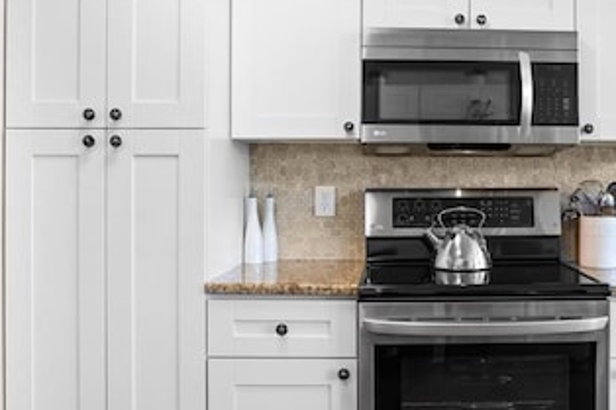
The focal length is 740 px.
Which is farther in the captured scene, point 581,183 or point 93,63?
point 581,183

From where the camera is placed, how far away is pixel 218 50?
99.5 inches

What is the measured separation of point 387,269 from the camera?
2.64 meters

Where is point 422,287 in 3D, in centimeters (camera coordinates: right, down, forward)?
(35, 25, 220)

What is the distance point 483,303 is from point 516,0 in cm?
111

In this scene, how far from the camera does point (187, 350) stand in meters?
2.35

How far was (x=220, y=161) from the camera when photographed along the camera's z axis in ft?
8.33

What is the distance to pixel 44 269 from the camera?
2.39 m

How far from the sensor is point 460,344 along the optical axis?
7.19 ft

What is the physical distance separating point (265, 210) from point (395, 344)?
88cm

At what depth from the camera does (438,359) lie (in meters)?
2.21

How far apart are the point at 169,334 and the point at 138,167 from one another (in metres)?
0.52

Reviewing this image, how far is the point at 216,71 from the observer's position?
2.50 metres

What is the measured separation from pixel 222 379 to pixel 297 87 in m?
1.02

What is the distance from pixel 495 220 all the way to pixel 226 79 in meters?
1.11

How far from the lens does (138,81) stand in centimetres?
239

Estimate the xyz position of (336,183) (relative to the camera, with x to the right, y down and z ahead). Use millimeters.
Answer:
(120, -85, 2972)

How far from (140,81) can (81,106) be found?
192mm

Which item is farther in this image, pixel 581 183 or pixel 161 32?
pixel 581 183

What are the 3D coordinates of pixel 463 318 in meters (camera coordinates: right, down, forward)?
(0.47, 0.34, 2.17)
